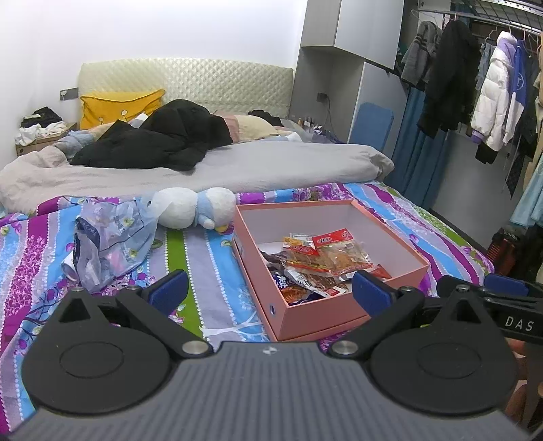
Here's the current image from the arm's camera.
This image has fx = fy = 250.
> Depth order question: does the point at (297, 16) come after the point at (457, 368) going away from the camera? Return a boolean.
True
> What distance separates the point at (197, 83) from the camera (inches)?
69.7 inches.
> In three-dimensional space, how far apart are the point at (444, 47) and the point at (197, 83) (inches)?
71.1 inches.
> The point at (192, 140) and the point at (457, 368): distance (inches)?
43.3 inches.
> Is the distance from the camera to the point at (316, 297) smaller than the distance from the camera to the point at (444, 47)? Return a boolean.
True
